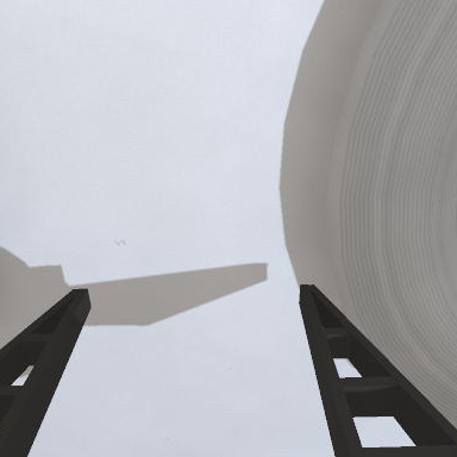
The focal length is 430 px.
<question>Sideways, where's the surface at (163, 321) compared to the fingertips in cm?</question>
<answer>left by 1.3 centimetres</answer>
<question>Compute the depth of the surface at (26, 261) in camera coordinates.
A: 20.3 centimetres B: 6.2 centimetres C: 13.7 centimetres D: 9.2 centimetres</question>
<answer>C</answer>
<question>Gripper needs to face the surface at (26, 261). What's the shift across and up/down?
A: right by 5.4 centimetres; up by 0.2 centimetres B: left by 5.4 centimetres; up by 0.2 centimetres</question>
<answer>B</answer>
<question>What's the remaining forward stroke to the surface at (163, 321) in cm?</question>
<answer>1.6 centimetres</answer>
